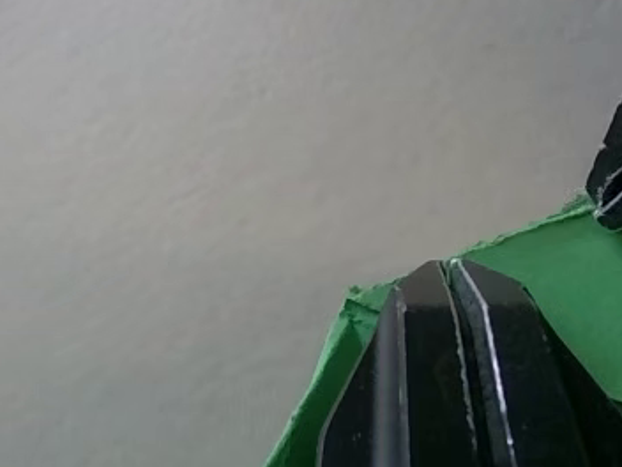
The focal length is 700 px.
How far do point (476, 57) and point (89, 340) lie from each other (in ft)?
0.248

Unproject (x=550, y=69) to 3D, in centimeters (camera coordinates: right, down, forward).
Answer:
(3.9, -2.7, 10.9)

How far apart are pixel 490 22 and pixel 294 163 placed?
0.041 m

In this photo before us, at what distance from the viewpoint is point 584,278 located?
9.5 cm

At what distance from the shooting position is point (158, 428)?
10.0 cm

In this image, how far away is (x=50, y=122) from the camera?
0.127 metres

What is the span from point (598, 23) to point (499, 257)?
0.044 m

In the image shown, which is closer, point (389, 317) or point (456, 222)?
point (389, 317)

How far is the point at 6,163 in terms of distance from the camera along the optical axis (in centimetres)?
12.6

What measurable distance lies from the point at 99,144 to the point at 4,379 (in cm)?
4.1

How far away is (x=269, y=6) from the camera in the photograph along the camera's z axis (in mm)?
126

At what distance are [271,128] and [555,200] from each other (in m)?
0.047

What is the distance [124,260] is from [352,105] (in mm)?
44

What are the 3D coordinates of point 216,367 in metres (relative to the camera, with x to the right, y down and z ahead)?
(-0.013, 0.019, 0.102)

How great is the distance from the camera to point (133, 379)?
104 mm

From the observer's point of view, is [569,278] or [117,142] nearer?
[569,278]

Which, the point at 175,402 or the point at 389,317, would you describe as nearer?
the point at 389,317

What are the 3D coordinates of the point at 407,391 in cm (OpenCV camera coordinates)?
(0.9, 1.5, 6.4)

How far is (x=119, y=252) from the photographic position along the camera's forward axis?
0.114 meters

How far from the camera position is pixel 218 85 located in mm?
122

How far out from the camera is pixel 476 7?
0.117m
